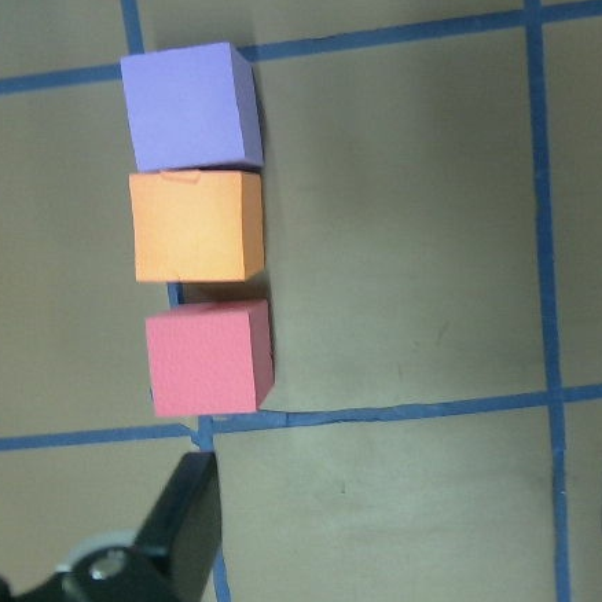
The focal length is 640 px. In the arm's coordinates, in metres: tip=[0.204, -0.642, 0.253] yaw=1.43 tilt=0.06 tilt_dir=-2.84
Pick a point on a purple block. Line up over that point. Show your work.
Purple block: pixel (191, 96)
Spot straight below the gripper: (403, 302)
Gap right in the image ≈ -0.109 m
Gap up in the image ≈ 0.120 m
Image right, in the arm's axes = (cos(yaw), sin(yaw)) = (cos(1.43), sin(1.43)) = (0.140, 0.990)
Image up, in the arm's axes = (-sin(yaw), cos(yaw)) = (-0.990, 0.140)
Move = gap right * image right + gap up * image up = -0.109 * (0.140, 0.990) + 0.120 * (-0.990, 0.140) = (-0.134, -0.091) m
New position = tip + move = (0.204, -0.642) + (-0.134, -0.091) = (0.070, -0.733) m
Distance to move = sqrt((-0.134)^2 + (-0.091)^2) = 0.162 m
Lined up already (within 0.02 m)? 0.162 >= 0.02, so no
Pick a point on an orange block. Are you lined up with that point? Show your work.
Orange block: pixel (197, 217)
Spot straight below the gripper: (403, 302)
Gap right in the image ≈ -0.111 m
Gap up in the image ≈ 0.058 m
Image right, in the arm's axes = (cos(yaw), sin(yaw)) = (cos(1.43), sin(1.43)) = (0.140, 0.990)
Image up, in the arm's axes = (-sin(yaw), cos(yaw)) = (-0.990, 0.140)
Move = gap right * image right + gap up * image up = -0.111 * (0.140, 0.990) + 0.058 * (-0.990, 0.140) = (-0.073, -0.102) m
New position = tip + move = (0.204, -0.642) + (-0.073, -0.102) = (0.131, -0.744) m
Distance to move = sqrt((-0.073)^2 + (-0.102)^2) = 0.125 m
Lined up (within 0.02 m)? 0.125 >= 0.02, so no
